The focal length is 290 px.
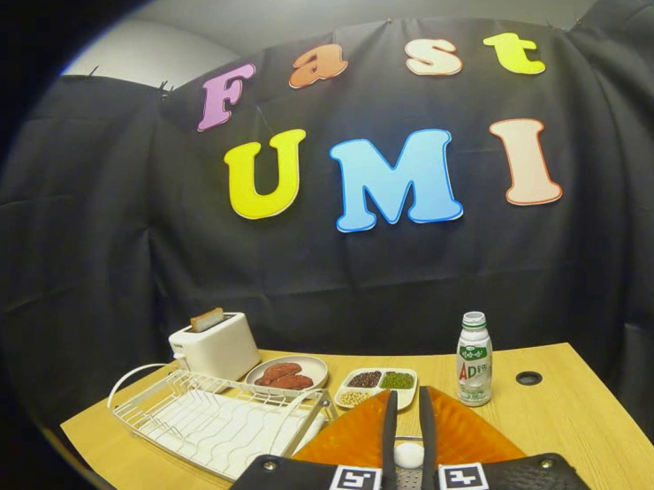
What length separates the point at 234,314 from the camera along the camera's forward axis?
72.6 centimetres

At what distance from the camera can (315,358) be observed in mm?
662

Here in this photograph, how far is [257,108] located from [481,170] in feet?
2.541

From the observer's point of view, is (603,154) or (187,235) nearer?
(603,154)

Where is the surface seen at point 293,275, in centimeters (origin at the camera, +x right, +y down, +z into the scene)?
(-10.1, 10.2, 85.6)

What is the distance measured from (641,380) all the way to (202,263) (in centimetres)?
142.6

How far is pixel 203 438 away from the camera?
0.379 meters

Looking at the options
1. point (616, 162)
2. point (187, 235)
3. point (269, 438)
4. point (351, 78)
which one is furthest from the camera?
point (187, 235)

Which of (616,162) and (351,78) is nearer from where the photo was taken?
(616,162)

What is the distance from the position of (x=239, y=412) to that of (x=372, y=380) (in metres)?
0.295

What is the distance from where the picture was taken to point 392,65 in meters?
0.745

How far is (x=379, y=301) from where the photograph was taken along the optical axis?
0.773m

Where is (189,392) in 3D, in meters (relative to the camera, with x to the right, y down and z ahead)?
(-0.355, 0.363, 0.541)

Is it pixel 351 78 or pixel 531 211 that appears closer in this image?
pixel 531 211

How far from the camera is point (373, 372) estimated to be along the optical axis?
22.62 inches

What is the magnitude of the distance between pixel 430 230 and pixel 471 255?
0.132m

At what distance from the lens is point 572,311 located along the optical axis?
1.853ft

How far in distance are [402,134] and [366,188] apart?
0.204 metres

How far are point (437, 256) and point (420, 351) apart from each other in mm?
317

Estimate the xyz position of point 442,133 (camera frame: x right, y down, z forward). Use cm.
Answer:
(29.1, -36.3, 70.2)

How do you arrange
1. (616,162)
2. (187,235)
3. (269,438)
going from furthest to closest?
(187,235) → (616,162) → (269,438)

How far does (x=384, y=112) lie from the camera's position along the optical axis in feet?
2.480

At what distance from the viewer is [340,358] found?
2.303 feet
